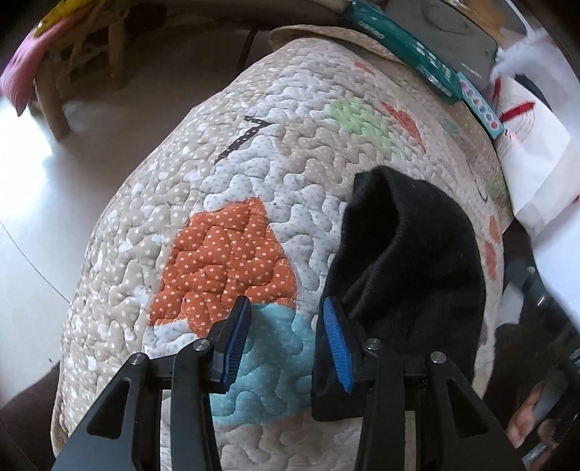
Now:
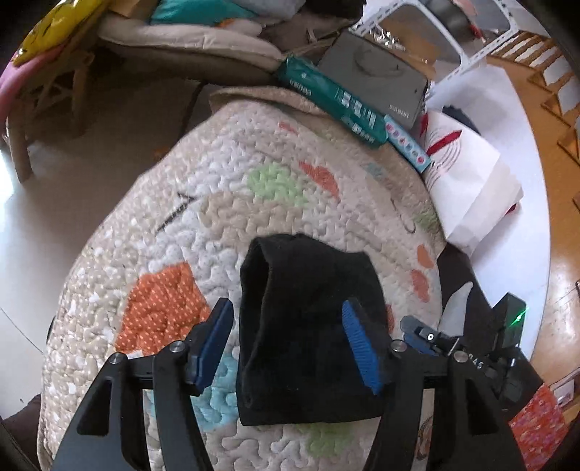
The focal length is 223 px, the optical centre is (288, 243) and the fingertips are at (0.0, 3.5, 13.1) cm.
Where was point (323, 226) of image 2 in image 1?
[412, 175]
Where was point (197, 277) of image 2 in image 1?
[272, 218]
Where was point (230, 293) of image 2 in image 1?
[316, 242]
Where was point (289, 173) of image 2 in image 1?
[373, 111]
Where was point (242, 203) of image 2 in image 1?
[327, 134]
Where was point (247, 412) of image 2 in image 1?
[318, 401]
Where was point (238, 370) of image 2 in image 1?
[316, 347]
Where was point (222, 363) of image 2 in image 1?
[297, 338]
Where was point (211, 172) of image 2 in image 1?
[286, 97]
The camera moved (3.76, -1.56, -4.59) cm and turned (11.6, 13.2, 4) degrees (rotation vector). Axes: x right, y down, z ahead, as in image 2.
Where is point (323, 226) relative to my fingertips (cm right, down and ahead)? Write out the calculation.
Match in image 1: (412, 175)
Lens distortion: too large to triangulate
Depth by eye ≈ 32.4 cm
Right of the camera = (x - centre x) · depth / focal length = (323 - 288) · 32.4 / 223 = 5.1 cm
Down from the camera = (y - centre y) · depth / focal length = (226 - 243) · 32.4 / 223 = -2.5 cm
Offset = (right, down, depth) - fingertips = (5.1, -2.5, 32.4) - (0.0, 3.5, 13.1) = (5.1, -6.0, 19.3) cm
Between the fingers? no
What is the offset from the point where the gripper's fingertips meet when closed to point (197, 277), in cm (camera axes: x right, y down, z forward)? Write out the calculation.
Match in image 1: (272, 218)
Lens distortion: too large to triangulate
Depth by eye ≈ 18.5 cm
Right of the camera ≈ -8.1 cm
Down from the camera ≈ 3.1 cm
Offset = (right, down, depth) - fingertips = (-8.1, 3.1, 18.5) - (0.0, 3.5, 13.1) = (-8.1, -0.4, 5.4) cm
Between the fingers? no
